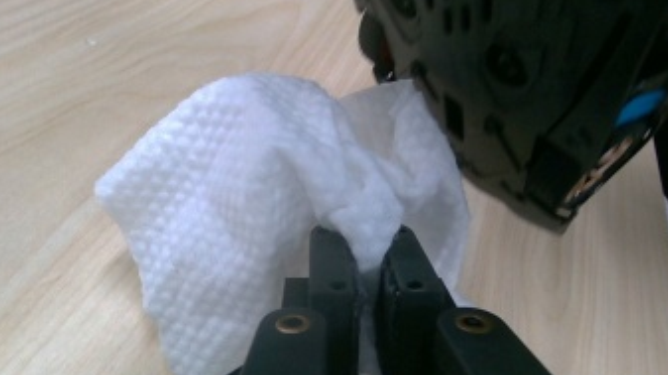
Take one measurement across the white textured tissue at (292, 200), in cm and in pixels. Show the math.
Actual size: about 8.0 cm
Endpoints: (137, 265), (444, 137)
Apparent size = sqrt((444 - 137)^2 + (265 - 137)^2) = 333 px
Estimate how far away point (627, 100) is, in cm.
6.2
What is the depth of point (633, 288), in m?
0.20
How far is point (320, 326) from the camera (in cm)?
6.6
